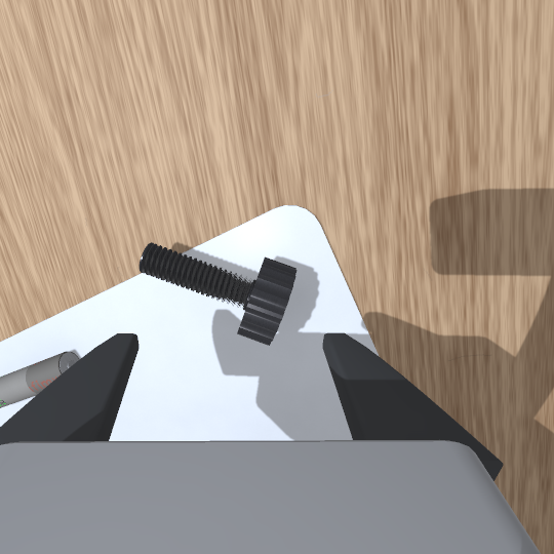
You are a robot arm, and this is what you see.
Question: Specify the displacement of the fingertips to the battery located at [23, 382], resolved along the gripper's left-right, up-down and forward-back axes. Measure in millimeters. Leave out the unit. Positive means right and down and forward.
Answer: (-120, 69, 48)

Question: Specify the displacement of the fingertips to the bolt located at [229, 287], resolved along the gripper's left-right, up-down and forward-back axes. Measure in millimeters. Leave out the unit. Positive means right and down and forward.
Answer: (-1, -2, 36)

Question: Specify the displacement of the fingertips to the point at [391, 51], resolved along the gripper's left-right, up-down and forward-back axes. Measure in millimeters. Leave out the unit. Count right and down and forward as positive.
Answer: (68, -95, 73)

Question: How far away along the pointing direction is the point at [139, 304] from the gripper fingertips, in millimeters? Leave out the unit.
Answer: 64

